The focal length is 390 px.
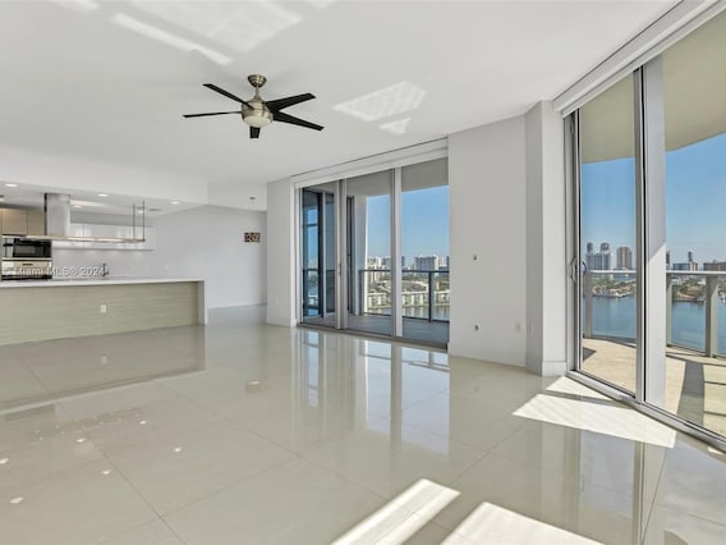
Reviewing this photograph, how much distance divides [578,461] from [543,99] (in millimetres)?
3432

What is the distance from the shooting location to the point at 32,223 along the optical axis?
756 cm

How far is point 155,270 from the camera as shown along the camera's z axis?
368 inches

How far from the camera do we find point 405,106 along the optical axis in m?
4.21

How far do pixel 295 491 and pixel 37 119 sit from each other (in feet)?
16.3

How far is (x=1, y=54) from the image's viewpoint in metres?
2.97

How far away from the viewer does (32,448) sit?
2.46 meters

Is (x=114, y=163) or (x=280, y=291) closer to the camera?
(x=114, y=163)

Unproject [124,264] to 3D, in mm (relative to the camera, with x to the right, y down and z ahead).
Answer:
(-5605, -195, 8922)

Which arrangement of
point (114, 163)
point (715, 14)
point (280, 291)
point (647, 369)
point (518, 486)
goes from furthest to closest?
point (280, 291)
point (114, 163)
point (647, 369)
point (715, 14)
point (518, 486)

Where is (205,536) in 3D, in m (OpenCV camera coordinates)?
(-0.69, 1.14, 1.66)

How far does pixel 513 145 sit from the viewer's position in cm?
455

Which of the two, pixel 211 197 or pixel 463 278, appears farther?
pixel 211 197

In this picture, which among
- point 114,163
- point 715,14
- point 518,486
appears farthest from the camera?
point 114,163

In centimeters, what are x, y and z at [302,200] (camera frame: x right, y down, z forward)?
(-121, -143, 764)

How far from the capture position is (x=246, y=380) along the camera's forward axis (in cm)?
398

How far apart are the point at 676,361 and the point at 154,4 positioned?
4.64 metres

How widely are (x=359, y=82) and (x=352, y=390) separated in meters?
2.89

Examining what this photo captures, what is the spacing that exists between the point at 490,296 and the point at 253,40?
3.66 meters

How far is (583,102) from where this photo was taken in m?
3.81

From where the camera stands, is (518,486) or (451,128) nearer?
(518,486)

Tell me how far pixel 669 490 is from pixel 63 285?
7.68m

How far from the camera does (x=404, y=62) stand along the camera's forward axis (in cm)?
327
